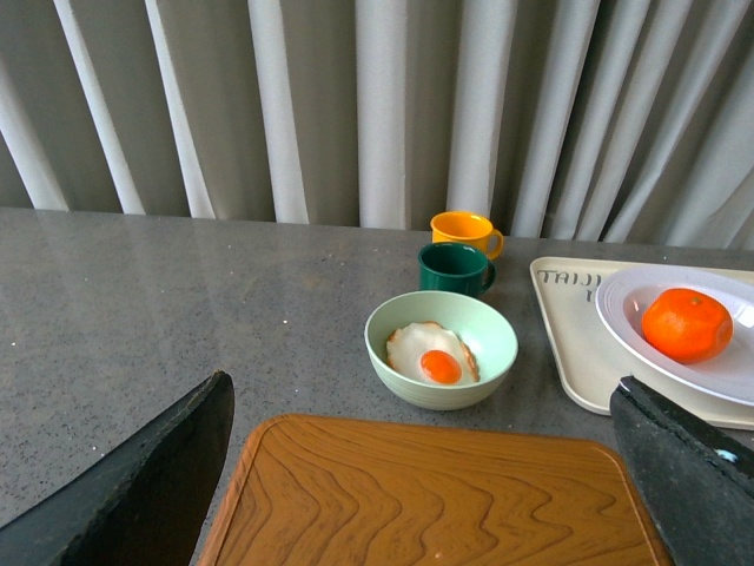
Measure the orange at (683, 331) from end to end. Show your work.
Real size ≈ 6.4 cm
Edge pixels: (668, 355), (707, 296)
Size in pixels = √((707 - 668)² + (355 - 296)²) = 71 px
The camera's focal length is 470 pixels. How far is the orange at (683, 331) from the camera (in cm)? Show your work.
Depth = focal length × real size / size in pixels = 470 × 6.4 / 71 = 42.4 cm
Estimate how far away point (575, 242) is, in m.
0.67
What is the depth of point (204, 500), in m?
0.09
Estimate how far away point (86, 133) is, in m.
0.70
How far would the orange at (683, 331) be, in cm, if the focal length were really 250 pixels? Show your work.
Depth = focal length × real size / size in pixels = 250 × 6.4 / 71 = 22.5 cm
